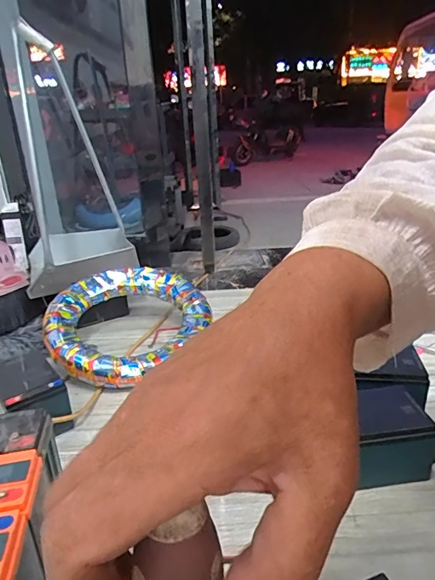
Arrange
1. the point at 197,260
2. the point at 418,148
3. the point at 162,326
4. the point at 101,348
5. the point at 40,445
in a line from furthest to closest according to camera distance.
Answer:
the point at 197,260, the point at 162,326, the point at 101,348, the point at 40,445, the point at 418,148

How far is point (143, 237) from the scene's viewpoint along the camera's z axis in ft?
5.097

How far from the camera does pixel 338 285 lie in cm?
18.4

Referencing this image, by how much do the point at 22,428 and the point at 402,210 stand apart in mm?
502

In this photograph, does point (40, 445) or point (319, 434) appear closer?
point (319, 434)

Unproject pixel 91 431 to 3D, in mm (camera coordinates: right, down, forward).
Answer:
(-234, 264, 795)

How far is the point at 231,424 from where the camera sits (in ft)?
0.459

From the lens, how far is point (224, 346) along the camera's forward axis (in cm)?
16.8

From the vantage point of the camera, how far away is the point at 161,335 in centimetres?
109.5

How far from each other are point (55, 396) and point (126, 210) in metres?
1.785

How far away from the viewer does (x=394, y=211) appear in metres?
0.228

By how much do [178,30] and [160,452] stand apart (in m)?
1.846

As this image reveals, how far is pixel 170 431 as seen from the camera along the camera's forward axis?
14.0cm

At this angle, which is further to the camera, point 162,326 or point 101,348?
point 162,326

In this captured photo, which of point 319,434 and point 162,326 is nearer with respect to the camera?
point 319,434

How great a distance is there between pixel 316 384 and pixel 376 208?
0.378 ft

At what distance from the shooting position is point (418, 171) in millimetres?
263

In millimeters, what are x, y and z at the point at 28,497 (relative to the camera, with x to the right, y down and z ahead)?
(-194, 214, 439)

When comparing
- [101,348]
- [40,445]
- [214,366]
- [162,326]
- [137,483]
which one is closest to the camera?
[137,483]

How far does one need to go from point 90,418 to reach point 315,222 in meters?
0.711

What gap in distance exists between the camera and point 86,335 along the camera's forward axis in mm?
1129

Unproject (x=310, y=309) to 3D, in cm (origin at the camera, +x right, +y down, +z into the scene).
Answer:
(3.8, 0.8, 17.5)
